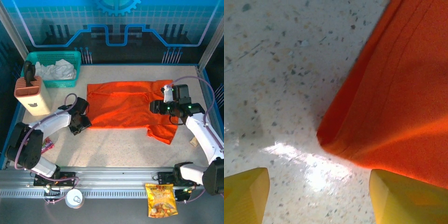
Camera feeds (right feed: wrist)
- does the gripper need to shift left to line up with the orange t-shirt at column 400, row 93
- No.
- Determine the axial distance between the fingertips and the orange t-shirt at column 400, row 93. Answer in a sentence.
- Moving straight along its axis, the tool tip reaches the level of the orange t-shirt at column 400, row 93 after 1.4 inches.
